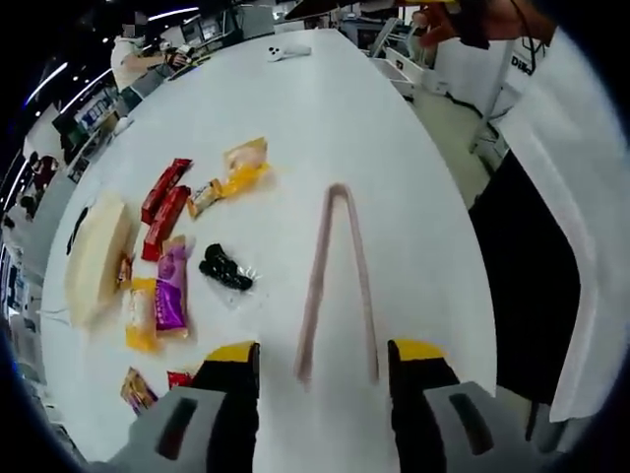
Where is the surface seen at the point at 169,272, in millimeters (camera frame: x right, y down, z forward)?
(-124, 23, 138)

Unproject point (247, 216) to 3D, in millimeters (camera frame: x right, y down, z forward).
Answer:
(-63, -25, 172)

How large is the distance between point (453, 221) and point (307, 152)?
15.6 cm

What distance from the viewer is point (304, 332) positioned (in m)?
0.128

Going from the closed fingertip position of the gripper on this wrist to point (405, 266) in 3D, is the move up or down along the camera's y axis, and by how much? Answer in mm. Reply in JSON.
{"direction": "up", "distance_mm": 35}

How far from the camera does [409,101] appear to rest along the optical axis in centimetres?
52.5

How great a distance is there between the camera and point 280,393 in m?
0.111

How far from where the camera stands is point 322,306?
0.135 meters

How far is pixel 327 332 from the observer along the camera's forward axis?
0.418 ft

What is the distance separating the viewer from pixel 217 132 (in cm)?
24.4

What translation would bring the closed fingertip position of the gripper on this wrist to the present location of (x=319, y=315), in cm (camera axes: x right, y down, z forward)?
(0.2, -0.4, 0.8)

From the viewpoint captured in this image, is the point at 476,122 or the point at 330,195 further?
the point at 476,122

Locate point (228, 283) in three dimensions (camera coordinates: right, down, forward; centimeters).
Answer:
(-6.6, 2.8, 13.8)

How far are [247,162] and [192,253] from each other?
3.91 inches

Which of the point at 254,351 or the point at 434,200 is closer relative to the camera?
the point at 254,351

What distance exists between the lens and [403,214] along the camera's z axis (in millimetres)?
160

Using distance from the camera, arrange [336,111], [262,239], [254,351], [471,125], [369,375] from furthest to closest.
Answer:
[471,125], [336,111], [262,239], [369,375], [254,351]

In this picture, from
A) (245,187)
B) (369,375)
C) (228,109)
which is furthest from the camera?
(228,109)

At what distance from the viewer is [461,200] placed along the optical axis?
0.533 feet

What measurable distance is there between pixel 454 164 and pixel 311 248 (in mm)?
1545

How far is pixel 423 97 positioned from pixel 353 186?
244.9cm

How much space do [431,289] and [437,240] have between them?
41 mm

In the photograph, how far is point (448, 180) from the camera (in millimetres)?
173

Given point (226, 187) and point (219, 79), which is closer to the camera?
point (226, 187)

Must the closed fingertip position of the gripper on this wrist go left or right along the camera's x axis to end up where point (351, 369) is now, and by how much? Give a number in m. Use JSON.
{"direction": "right", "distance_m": 0.023}

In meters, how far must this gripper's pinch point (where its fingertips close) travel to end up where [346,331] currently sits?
0.021

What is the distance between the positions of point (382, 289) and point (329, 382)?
7.3 cm
